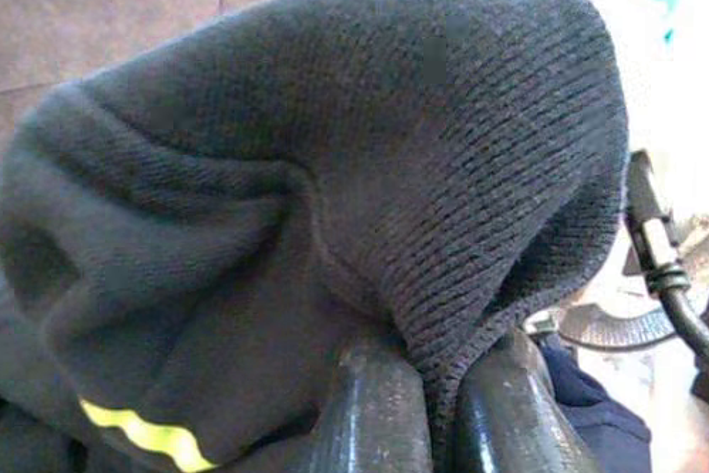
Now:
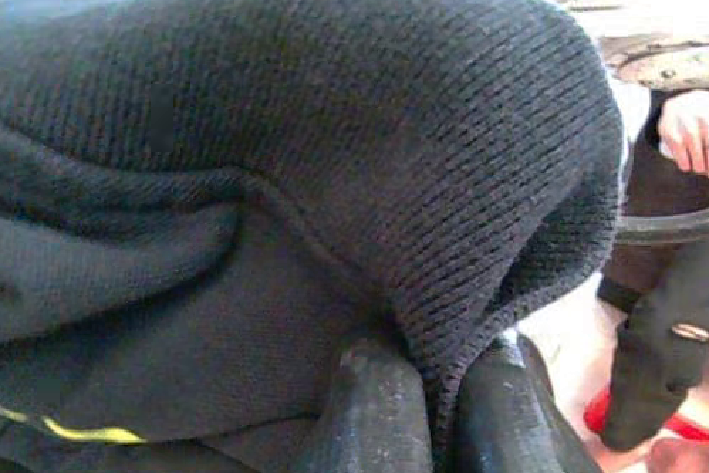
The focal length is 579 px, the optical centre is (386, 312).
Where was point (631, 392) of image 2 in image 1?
out of view
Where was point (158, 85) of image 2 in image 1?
moved
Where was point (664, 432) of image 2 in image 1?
out of view
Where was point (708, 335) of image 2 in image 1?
out of view
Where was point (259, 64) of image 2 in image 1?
moved
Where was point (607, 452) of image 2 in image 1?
out of view
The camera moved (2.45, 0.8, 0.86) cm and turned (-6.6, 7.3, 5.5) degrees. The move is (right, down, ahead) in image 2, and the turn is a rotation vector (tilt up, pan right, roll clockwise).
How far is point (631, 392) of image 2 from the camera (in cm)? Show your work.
Match in image 1: out of view, so can't triangulate
Depth by eye ~ 83.2 cm
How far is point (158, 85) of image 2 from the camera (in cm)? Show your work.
Match in image 1: it moved, so can't triangulate
Depth by eye ~ 7.9 cm
